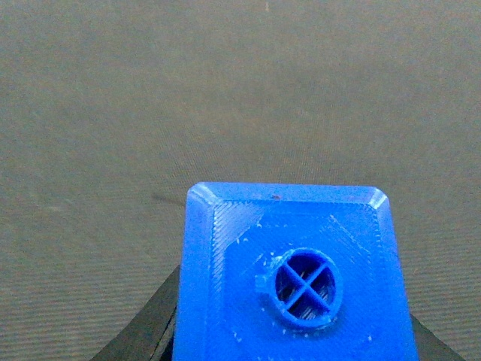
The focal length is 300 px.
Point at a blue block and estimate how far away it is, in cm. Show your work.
Position in the image: (291, 276)
Endpoints: (181, 271), (400, 271)
Apparent span = 400 - 181 = 219 px
Actual span ≈ 4.8 cm
Distance = focal length * actual span / apparent span = 300 * 4.8 / 219 = 6.6 cm
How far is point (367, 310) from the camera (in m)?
0.06
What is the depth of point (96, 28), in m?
0.29
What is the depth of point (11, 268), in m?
0.17
